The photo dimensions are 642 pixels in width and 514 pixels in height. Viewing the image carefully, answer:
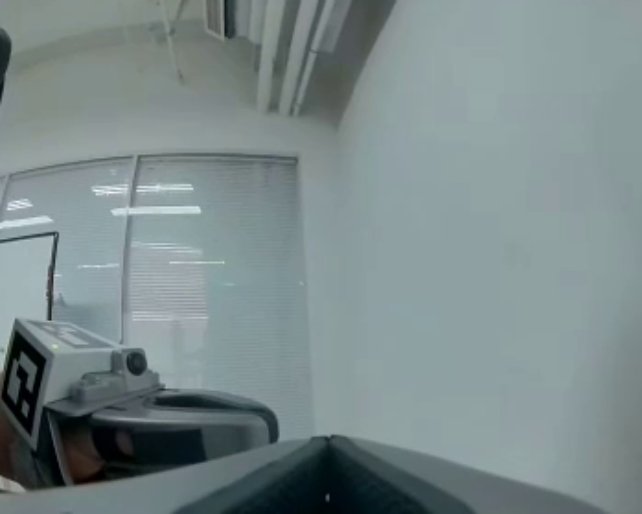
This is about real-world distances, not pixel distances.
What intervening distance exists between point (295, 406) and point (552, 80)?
5.596 ft

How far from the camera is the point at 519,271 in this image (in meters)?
0.572

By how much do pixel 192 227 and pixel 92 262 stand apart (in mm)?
657

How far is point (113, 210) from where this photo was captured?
60.11 inches

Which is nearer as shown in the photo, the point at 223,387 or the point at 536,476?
the point at 536,476

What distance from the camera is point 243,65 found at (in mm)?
1969

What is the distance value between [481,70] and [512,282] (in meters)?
0.603

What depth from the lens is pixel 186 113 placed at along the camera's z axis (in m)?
1.783

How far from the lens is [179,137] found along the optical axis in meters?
1.730

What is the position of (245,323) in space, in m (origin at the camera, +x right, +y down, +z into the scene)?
(-0.432, 0.370, 1.518)

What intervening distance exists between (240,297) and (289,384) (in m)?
0.574

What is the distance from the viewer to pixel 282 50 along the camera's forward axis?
1.539 metres

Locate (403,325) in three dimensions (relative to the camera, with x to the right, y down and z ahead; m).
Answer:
(0.336, 0.271, 1.068)

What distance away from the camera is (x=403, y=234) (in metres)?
1.106

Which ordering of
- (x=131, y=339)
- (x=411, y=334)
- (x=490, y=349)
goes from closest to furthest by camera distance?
1. (x=490, y=349)
2. (x=411, y=334)
3. (x=131, y=339)

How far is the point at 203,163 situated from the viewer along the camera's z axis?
1.728m

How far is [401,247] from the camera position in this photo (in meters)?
1.117

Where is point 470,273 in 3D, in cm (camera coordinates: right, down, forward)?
(42.7, 3.9, 73.7)

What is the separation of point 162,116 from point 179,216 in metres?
0.790

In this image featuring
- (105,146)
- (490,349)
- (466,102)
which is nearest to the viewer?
(490,349)

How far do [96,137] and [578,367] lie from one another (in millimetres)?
2641

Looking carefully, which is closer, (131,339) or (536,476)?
(536,476)
